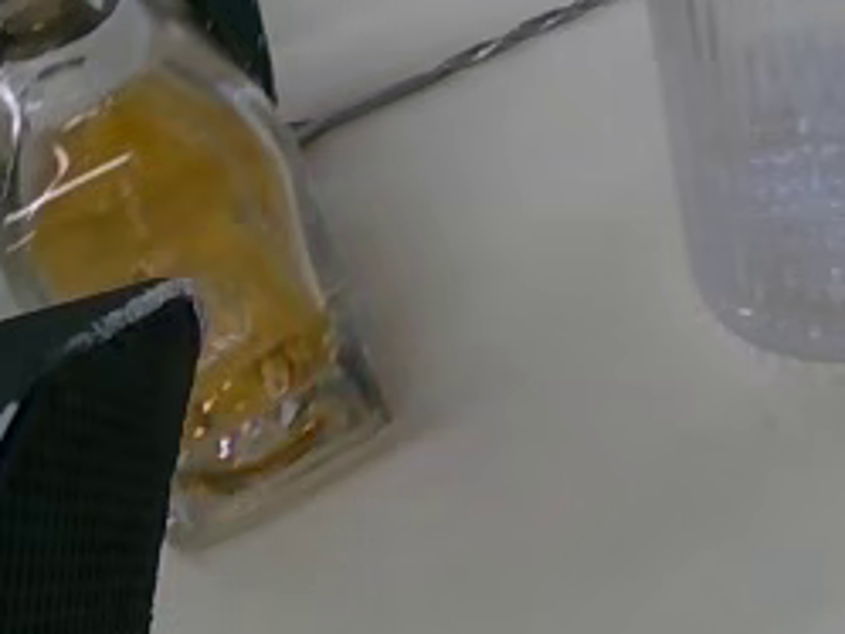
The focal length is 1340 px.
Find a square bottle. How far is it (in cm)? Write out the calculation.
Position in the image: (144, 205)
Endpoints: (9, 276), (280, 127)
Size in the image = sqrt((280 - 9)**2 + (276 - 127)**2) = 309 px
True size ~ 5.2 cm
Depth = focal length * true size / size in the image = 1340 * 5.2 / 309 = 22.6 cm
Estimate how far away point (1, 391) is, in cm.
7.2
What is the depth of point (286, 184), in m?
0.24
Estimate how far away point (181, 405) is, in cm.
9.6
